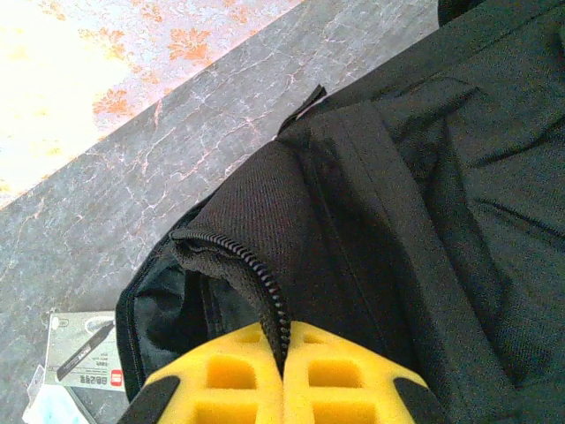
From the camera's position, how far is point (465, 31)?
0.814 ft

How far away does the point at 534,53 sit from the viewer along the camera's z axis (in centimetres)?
23.4

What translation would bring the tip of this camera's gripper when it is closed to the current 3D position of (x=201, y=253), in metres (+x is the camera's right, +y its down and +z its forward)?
(-0.025, -0.023, 0.006)

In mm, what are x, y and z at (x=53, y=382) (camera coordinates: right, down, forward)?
(-279, 208, 410)

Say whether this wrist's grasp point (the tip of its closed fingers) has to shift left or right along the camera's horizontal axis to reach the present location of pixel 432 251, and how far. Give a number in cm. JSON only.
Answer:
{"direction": "right", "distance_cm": 8.1}

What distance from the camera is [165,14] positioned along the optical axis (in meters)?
0.37

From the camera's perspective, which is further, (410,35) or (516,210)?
(410,35)

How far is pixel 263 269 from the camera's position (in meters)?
0.09

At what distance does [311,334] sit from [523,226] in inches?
7.58

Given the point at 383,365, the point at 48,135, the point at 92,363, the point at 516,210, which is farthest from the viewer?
the point at 48,135

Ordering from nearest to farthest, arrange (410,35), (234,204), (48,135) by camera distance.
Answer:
(234,204) → (410,35) → (48,135)

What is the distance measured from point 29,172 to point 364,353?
65.4 centimetres

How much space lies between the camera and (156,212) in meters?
0.43

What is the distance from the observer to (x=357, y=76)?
346mm

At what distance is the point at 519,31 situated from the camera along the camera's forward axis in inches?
9.37

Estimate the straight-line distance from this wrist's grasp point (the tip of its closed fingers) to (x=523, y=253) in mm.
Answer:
182

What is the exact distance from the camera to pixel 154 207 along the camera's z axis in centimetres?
43.9

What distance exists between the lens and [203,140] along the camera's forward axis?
424 millimetres

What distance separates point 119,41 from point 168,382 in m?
0.43

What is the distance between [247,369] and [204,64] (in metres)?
0.45

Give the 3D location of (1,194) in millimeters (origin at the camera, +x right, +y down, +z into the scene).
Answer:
(-488, -25, 586)

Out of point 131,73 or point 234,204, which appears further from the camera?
point 131,73

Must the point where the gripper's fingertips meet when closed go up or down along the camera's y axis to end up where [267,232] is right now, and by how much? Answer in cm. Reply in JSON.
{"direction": "up", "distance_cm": 2.8}

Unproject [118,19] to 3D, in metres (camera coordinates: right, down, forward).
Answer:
(-0.178, -0.201, 0.364)

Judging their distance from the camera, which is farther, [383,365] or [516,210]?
[516,210]

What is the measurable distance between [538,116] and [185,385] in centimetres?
27.0

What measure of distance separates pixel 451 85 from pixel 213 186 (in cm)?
26.5
